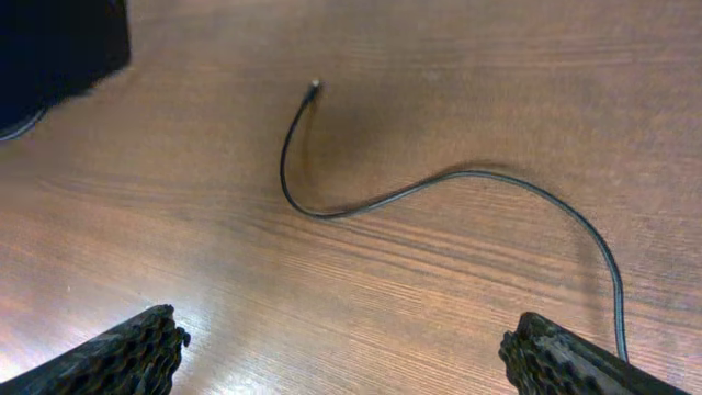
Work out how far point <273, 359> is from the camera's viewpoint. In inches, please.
13 in
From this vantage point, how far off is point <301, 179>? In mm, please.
358 mm
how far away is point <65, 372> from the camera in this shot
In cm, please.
6 cm
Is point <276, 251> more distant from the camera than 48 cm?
No
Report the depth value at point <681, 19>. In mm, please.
252 mm
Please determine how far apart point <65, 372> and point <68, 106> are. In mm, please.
678 mm
